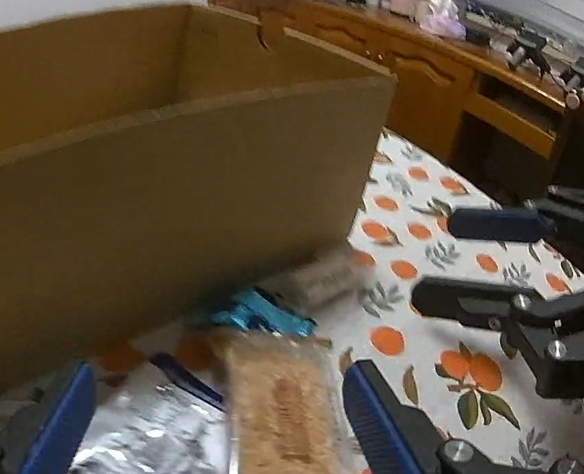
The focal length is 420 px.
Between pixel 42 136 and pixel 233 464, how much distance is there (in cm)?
32.0

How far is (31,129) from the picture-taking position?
0.305m

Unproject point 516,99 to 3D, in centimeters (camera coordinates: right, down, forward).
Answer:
(77.4, -46.2, 121.8)

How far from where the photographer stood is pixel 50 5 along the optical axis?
152.9 centimetres

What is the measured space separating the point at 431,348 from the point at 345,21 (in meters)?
1.558

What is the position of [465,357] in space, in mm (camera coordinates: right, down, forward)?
(109, 71, 235)

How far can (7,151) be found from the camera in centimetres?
29.8

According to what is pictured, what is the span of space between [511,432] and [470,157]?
58.39 inches

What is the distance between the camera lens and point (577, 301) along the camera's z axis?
0.416ft

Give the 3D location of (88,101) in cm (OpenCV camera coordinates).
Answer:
(-17.8, -12.5, 33.1)

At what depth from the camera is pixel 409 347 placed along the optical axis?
23.5cm

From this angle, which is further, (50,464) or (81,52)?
(81,52)

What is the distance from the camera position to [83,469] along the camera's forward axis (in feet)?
0.429

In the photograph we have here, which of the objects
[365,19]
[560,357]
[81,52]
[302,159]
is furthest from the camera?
[365,19]

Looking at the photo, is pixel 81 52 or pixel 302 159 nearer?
pixel 302 159

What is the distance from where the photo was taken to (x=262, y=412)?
164 millimetres

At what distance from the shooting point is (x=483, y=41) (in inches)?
55.01

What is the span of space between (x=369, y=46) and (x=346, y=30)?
12.9 cm

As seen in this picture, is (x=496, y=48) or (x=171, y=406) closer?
(x=171, y=406)

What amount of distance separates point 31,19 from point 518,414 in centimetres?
218.0

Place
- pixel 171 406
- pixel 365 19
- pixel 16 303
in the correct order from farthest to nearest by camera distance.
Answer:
pixel 365 19
pixel 171 406
pixel 16 303

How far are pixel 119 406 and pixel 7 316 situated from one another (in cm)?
6.3

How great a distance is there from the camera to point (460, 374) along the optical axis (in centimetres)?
22.5
